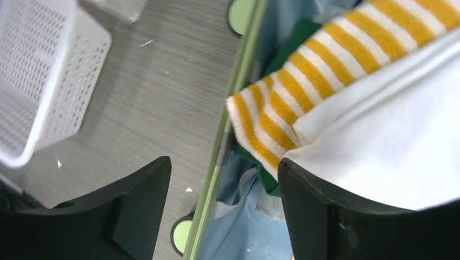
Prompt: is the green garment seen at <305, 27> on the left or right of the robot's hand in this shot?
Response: right

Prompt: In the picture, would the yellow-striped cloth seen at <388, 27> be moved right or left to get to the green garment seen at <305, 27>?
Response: left

